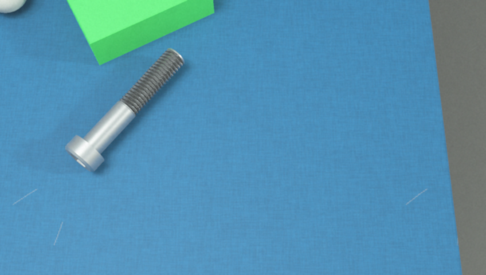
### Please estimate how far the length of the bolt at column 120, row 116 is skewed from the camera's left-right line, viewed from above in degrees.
52°.

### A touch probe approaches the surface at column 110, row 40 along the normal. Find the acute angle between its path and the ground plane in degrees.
0°.

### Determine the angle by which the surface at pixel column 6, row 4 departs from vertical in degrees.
11°.

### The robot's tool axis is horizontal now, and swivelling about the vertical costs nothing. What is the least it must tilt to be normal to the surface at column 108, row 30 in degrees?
90°.

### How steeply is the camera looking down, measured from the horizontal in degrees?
68°.

